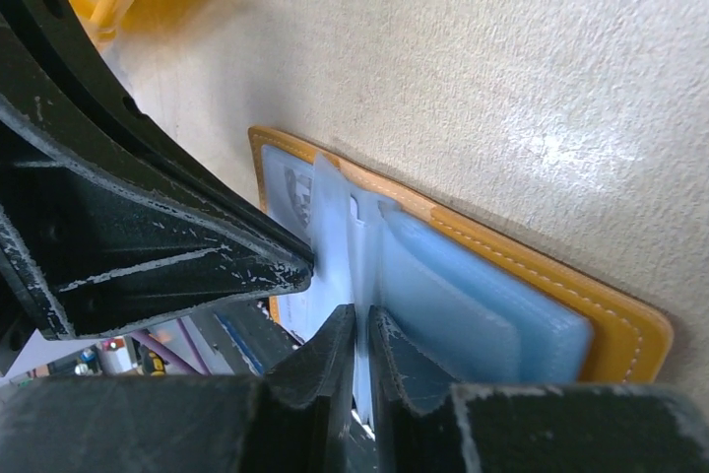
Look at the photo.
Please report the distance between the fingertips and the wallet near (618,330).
8.4 cm
